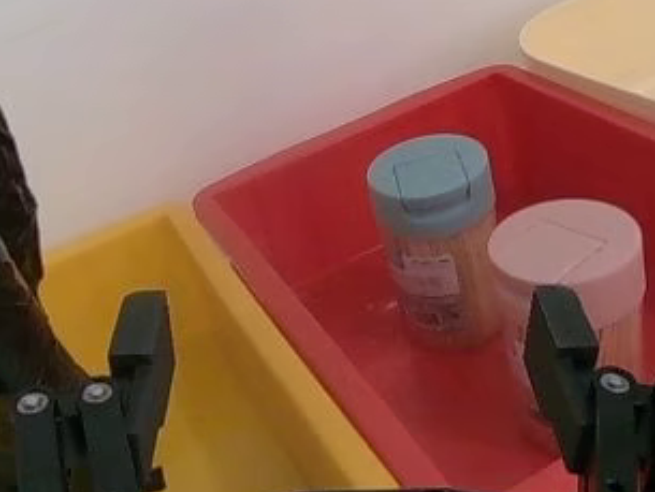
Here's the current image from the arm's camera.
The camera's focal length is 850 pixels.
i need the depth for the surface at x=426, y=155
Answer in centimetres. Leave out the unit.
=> 35
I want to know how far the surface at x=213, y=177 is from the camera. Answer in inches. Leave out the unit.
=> 19
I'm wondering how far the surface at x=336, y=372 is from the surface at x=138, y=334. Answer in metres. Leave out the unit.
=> 0.12
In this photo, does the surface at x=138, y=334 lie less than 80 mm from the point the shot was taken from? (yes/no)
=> No.
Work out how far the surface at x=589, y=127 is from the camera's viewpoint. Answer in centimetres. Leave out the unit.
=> 38
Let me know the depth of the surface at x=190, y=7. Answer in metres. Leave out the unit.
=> 0.43
